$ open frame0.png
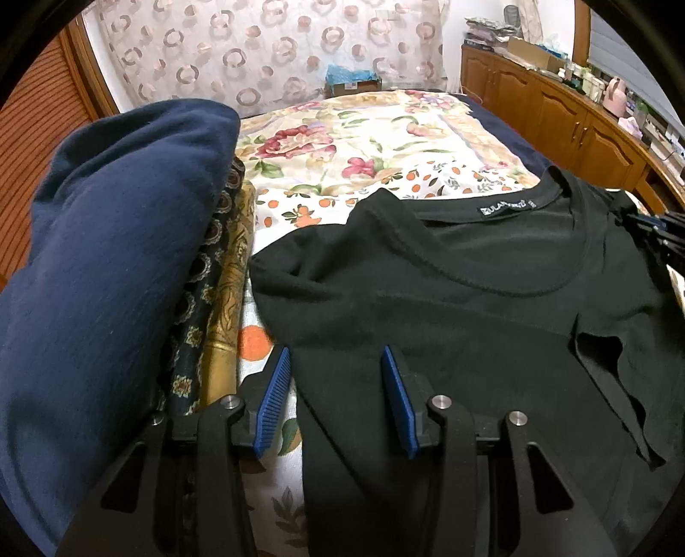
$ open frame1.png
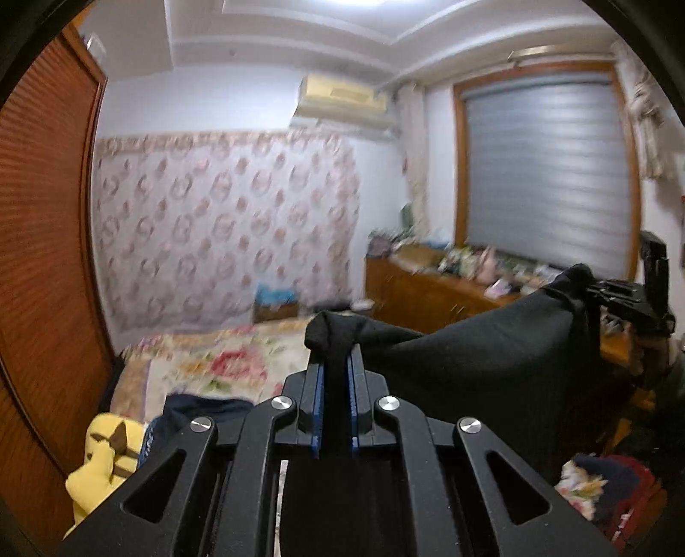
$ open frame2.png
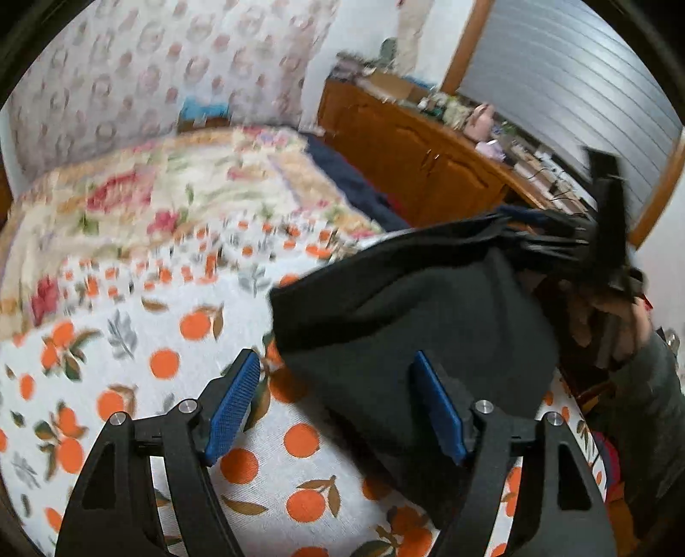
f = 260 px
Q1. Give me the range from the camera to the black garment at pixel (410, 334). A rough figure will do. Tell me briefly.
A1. Depth: 13 centimeters.

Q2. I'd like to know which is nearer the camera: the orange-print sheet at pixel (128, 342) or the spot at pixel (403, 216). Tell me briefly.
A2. The orange-print sheet at pixel (128, 342) is nearer.

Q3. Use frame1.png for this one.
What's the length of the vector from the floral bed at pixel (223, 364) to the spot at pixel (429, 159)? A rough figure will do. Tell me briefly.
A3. It comes to 226 centimeters.

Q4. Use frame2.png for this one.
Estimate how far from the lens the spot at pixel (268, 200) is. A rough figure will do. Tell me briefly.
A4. Approximately 69 centimeters.

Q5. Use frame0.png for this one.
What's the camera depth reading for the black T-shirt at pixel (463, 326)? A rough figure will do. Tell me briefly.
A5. Somewhere near 12 centimeters.

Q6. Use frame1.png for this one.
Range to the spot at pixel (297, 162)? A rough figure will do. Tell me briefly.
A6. 203 centimeters.

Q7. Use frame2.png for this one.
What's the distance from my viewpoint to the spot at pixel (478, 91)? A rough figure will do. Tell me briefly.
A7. I'd estimate 113 centimeters.

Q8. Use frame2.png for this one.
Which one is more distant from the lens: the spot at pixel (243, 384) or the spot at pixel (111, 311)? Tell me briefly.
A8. The farther one is the spot at pixel (111, 311).

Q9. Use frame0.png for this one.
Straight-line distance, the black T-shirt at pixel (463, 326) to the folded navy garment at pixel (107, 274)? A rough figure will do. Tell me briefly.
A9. Estimated: 15 centimeters.

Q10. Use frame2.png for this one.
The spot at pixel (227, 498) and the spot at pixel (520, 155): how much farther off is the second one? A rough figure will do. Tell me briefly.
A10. 96 centimeters more distance.

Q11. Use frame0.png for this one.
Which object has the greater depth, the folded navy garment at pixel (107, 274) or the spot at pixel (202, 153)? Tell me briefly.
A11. The spot at pixel (202, 153).

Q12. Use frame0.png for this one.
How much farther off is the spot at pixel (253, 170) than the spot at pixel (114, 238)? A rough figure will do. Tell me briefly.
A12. The spot at pixel (253, 170) is farther by 63 centimeters.

